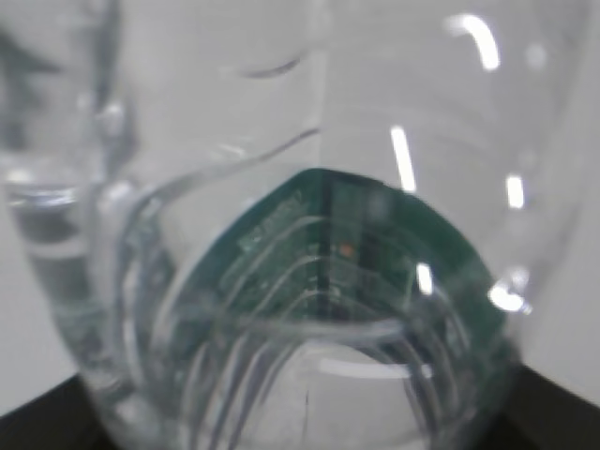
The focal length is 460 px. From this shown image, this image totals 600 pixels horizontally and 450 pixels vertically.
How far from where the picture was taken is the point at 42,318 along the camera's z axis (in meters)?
0.34

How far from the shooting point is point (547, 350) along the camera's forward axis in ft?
0.78

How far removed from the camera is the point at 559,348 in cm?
23.6

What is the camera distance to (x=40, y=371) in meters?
0.34

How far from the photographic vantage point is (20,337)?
12.60 inches

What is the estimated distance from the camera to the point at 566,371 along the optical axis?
23.0cm

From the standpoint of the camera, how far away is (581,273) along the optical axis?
0.804ft
